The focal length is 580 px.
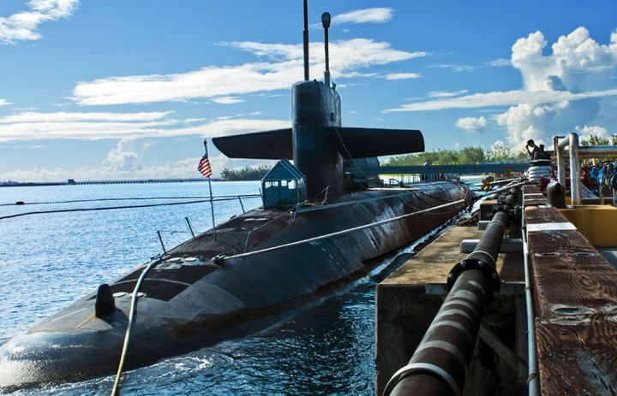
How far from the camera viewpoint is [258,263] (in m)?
12.0

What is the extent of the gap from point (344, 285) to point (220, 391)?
5.94 metres

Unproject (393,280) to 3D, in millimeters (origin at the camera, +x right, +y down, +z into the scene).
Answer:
(796, 776, 5426)

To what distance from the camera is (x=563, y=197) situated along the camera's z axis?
8.09m

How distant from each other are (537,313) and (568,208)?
19.3 ft

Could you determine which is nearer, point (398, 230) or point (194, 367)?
point (194, 367)

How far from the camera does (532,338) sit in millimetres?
2377

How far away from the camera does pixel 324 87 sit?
712 inches

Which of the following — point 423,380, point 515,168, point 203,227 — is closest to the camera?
point 423,380

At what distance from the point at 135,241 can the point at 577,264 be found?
3962 centimetres

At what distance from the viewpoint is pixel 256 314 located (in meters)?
10.8

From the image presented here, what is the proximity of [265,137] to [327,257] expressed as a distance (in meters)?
6.04

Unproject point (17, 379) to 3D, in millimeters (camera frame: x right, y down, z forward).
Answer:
(-3775, 2357, 7543)

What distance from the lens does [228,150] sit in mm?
19016

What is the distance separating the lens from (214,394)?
28.6 feet

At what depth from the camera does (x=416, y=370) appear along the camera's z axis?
220 centimetres

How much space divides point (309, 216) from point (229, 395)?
7404 millimetres

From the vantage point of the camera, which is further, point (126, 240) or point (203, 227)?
point (203, 227)

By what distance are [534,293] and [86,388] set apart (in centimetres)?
633

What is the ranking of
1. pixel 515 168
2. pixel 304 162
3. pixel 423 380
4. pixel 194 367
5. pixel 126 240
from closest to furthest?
pixel 423 380 < pixel 194 367 < pixel 304 162 < pixel 126 240 < pixel 515 168

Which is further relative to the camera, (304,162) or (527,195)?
(304,162)

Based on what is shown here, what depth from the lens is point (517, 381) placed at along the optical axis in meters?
4.94

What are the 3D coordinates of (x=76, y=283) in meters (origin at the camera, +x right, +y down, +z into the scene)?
(-9.28, 3.43, 23.27)
